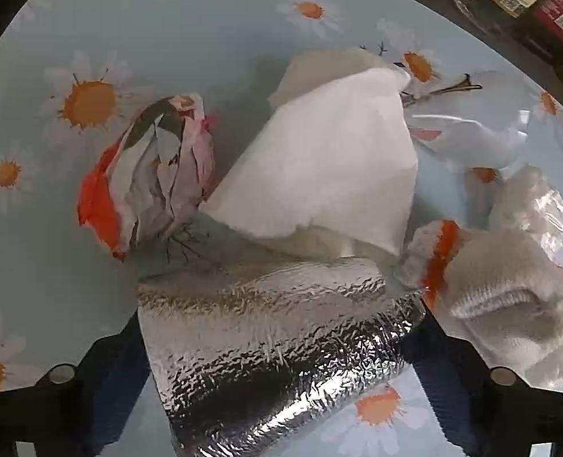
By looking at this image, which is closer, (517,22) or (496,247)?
(496,247)

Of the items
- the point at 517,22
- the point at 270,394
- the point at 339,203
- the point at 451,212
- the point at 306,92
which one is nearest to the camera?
the point at 270,394

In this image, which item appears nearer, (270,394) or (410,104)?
(270,394)

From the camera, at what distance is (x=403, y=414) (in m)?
0.15

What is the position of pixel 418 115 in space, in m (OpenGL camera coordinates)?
(0.057, 0.047, -0.134)

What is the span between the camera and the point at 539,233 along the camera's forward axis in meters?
0.14

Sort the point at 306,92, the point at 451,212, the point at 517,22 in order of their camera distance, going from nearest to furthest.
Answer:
the point at 306,92, the point at 451,212, the point at 517,22

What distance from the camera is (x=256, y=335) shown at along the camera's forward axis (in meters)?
0.09

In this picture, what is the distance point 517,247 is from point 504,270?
12 mm

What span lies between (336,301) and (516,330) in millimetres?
71

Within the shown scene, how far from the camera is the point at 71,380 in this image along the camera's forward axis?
0.07 meters

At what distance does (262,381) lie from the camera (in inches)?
3.21

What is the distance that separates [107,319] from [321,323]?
9.0cm

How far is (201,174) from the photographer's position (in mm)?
116

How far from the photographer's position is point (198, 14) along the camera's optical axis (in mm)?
162

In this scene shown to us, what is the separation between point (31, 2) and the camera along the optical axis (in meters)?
0.14

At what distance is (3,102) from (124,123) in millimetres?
72

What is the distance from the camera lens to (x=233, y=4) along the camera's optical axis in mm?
168

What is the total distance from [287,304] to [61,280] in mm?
98

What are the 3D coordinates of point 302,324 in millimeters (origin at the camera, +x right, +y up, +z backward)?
(5, -25, -89)

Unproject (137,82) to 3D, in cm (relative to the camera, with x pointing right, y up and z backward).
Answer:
(-6.9, 6.8, -14.8)

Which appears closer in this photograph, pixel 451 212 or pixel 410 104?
pixel 410 104

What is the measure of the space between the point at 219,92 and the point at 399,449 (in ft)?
0.65
